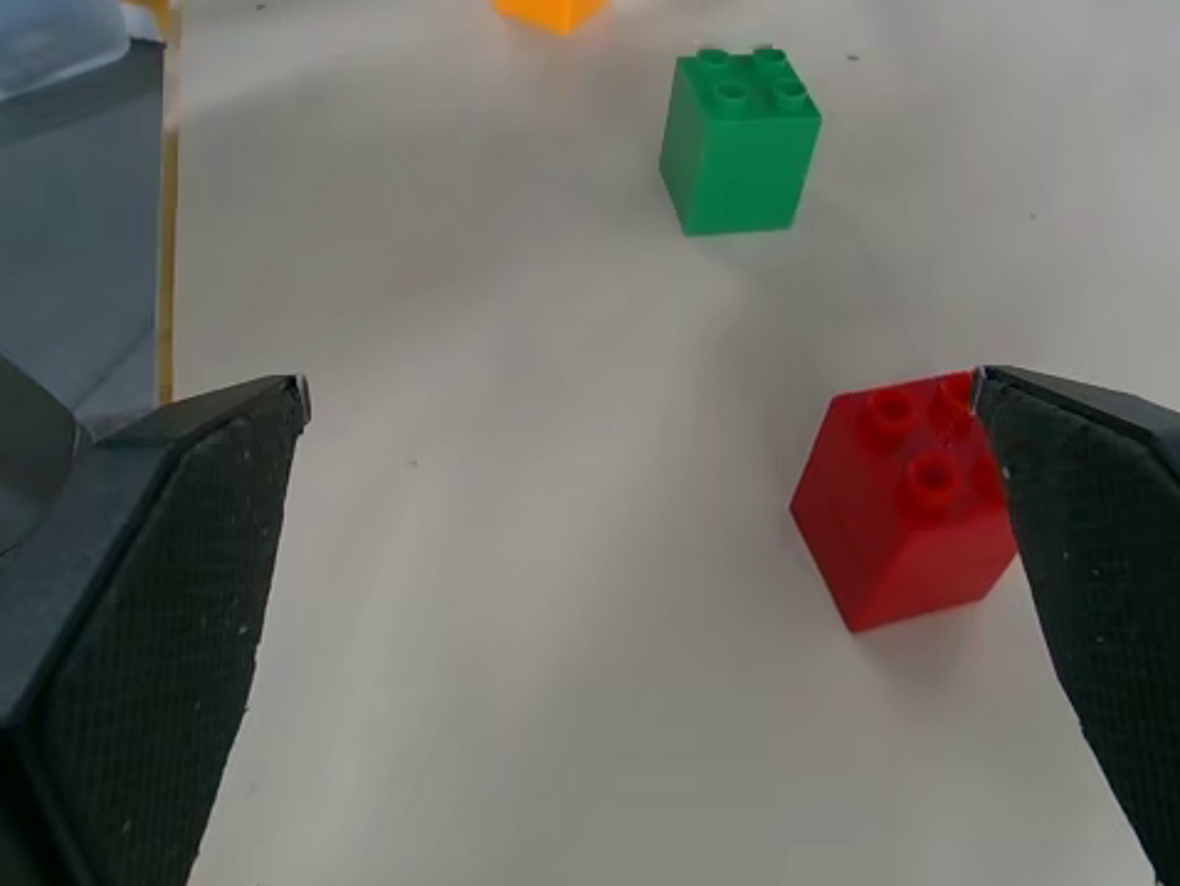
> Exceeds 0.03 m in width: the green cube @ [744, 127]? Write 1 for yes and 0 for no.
1
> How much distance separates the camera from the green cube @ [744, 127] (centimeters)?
Roughly 23.9 cm from the viewpoint.
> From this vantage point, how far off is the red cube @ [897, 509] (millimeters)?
I'd estimate 164 mm.
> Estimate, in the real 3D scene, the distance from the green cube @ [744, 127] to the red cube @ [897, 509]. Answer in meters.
Around 0.110 m.
